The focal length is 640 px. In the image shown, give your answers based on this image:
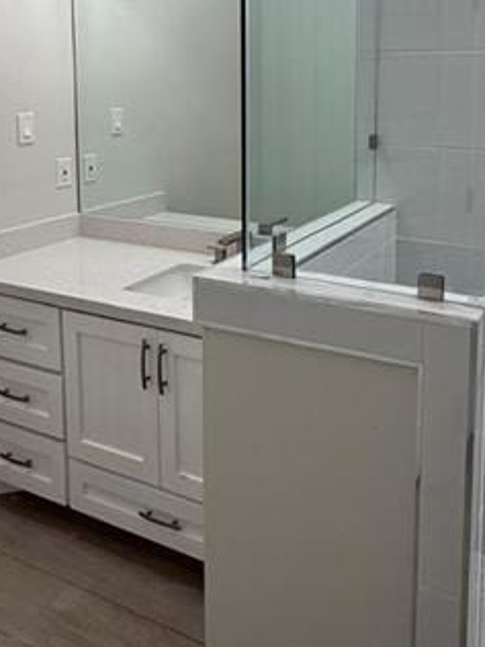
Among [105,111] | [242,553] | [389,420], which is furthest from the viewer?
[105,111]

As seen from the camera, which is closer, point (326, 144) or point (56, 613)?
point (326, 144)

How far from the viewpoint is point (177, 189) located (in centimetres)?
243

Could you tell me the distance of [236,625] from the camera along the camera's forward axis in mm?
1537

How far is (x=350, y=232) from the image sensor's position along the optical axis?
1.61 m

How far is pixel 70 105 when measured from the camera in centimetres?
249

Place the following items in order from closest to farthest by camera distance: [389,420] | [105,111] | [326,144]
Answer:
[389,420], [326,144], [105,111]

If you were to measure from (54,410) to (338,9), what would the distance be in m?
1.51

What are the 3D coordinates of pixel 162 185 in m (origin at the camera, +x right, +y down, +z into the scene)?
(-0.30, -0.54, 2.45)

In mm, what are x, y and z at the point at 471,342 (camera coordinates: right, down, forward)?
(375, 24, 1057)

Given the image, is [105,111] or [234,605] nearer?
[234,605]

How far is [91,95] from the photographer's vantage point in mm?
2462

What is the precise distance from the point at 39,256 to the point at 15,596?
1.01m

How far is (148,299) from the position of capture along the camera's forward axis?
6.45ft

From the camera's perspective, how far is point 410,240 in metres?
1.74

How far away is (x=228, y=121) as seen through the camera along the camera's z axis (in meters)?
2.20

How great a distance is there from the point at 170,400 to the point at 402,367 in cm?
91

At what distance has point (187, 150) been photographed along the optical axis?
92.7 inches

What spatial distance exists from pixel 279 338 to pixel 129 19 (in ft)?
5.36

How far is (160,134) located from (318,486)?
60.5 inches

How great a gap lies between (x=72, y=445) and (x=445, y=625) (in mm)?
1282

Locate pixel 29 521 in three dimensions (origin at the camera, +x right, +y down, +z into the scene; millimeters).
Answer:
(-675, 587, 2453)

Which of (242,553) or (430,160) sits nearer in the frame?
(242,553)
